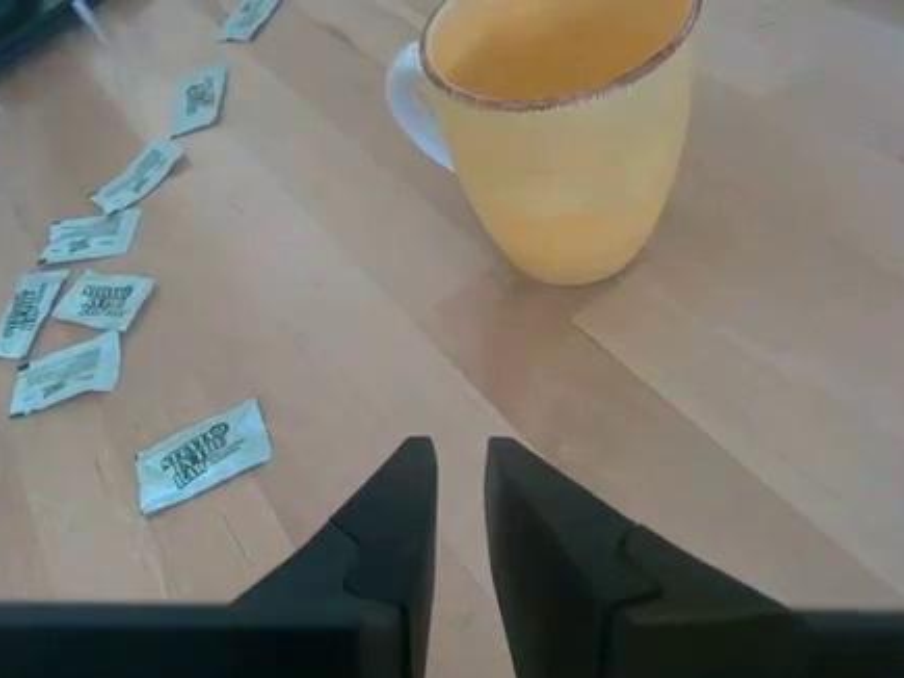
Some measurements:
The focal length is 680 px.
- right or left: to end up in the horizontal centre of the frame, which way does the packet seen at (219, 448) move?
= right
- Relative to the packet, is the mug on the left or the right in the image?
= right
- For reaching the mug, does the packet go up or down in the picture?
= up
